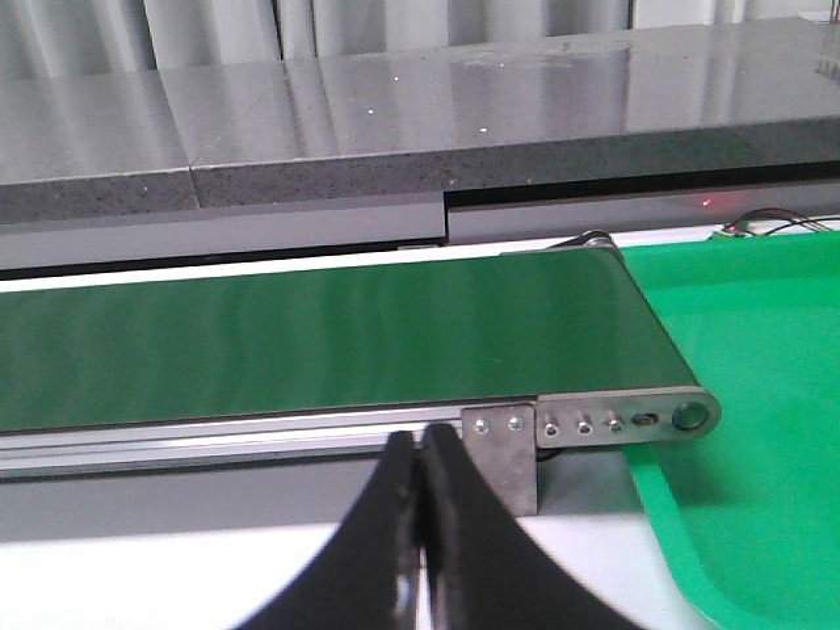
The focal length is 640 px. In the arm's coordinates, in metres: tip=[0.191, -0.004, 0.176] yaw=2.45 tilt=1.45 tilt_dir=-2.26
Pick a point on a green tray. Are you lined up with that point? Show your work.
Green tray: pixel (747, 393)
Going straight down, the gripper lands: below the picture
Offset right in the picture ≈ 0.181 m
Offset up in the picture ≈ 0.230 m
Picture right, in the arm's axes = (cos(yaw), sin(yaw)) = (cos(2.45), sin(2.45)) = (-0.770, 0.638)
Picture up, in the arm's axes = (-sin(yaw), cos(yaw)) = (-0.638, -0.770)
Move = offset right × picture right + offset up × picture up = 0.181 × (-0.770, 0.638) + 0.230 × (-0.638, -0.770) = (-0.286, -0.062) m
New position = tip + move = (0.191, -0.004) + (-0.286, -0.062) = (-0.095, -0.066) m
Length of the move = √((-0.286)² + (-0.062)²) = 0.293 m
Lined up (within 0.02 m)? 0.293 ≥ 0.02, so no
